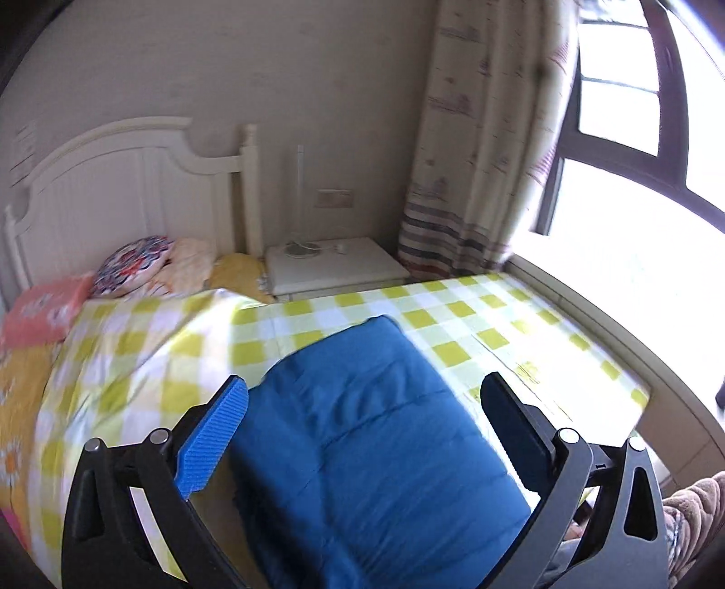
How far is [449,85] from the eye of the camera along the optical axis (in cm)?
84.2

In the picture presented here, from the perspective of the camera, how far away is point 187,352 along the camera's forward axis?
0.367 meters

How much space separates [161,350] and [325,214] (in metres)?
1.033

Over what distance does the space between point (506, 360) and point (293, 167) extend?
1074 millimetres

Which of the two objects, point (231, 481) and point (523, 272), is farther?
point (523, 272)

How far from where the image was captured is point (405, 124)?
1.137m

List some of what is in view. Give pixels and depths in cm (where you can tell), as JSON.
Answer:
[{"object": "bright window", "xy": [635, 181]}, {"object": "padded blue garment", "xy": [376, 435]}, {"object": "white nightstand", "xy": [335, 267], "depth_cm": 106.8}, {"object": "white headboard", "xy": [123, 181]}, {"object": "striped curtain", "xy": [480, 150], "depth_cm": 79.2}, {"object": "green-and-white checked bedspread", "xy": [458, 313], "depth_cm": 60.4}]

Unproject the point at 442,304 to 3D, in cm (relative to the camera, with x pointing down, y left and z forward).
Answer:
(1.1, -17.6, 62.7)

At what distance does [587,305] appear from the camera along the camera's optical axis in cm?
58.4

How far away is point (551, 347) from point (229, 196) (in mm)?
1210

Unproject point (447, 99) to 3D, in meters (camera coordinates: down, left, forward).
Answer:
(-0.801, -0.331, 0.874)

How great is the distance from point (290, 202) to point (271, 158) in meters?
0.219

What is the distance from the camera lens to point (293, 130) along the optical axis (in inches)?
39.01

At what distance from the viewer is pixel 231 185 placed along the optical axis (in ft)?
3.240

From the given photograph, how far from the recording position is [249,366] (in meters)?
0.422

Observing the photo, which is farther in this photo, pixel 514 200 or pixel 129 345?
pixel 514 200

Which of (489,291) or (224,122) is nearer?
(489,291)

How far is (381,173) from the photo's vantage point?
1.242m
